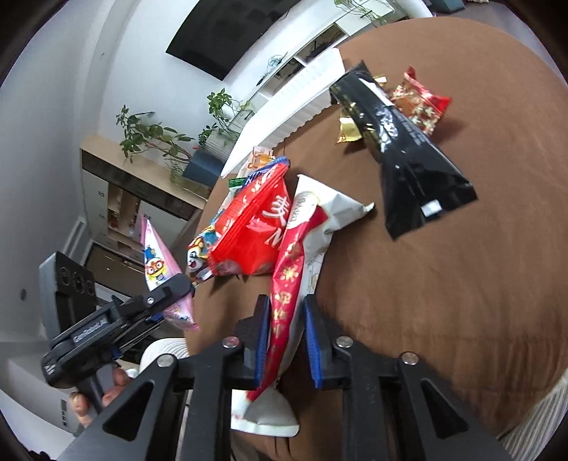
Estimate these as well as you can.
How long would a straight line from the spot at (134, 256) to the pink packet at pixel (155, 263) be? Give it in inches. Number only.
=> 207.3
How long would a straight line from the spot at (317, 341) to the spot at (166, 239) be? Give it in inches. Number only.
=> 161.4
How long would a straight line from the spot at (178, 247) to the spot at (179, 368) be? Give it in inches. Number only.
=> 145.2
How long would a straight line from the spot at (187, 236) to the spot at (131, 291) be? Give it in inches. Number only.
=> 101.3
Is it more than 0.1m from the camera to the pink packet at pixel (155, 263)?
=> yes
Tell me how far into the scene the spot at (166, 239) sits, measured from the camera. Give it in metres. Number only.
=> 3.562
